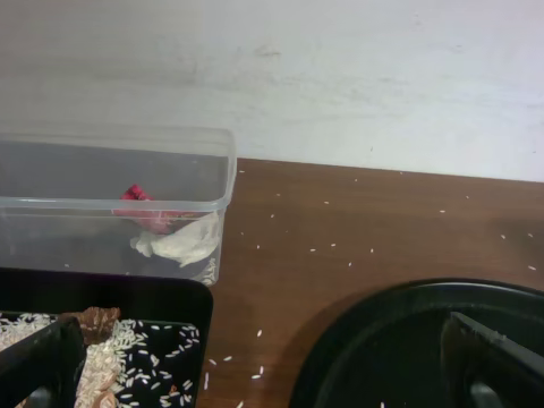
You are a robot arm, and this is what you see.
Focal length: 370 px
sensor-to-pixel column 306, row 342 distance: 30.5 cm
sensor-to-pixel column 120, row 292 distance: 29.8 cm
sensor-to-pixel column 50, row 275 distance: 29.3 cm
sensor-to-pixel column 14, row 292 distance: 29.7 cm
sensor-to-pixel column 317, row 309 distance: 33.8 cm
